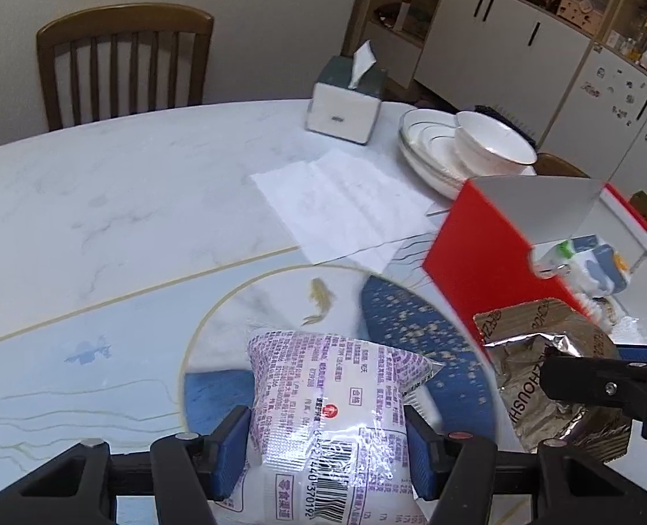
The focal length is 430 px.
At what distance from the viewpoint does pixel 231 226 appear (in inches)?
15.83

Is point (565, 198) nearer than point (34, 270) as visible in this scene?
No

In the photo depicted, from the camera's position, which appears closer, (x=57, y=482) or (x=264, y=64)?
(x=57, y=482)

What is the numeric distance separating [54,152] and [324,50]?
1.084 m

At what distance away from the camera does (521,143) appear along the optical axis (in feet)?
1.707

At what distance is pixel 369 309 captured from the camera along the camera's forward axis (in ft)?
1.206

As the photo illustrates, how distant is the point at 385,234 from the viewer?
43.9 cm

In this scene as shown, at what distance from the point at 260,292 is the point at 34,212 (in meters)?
0.249

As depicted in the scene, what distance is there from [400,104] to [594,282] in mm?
466

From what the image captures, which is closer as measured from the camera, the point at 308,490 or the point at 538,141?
the point at 308,490

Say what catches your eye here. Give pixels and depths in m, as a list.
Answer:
- marble table (40, 228): 0.349 m

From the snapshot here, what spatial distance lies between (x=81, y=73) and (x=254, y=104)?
68.1 centimetres

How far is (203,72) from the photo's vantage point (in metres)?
1.027

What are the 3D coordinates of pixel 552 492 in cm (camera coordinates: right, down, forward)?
(4.4, 4.3, 6.5)

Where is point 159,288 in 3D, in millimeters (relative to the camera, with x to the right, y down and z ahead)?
(-133, 19, 334)

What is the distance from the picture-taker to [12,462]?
0.674 feet

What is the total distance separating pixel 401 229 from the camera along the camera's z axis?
452 millimetres

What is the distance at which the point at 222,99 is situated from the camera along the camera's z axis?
1.244 metres
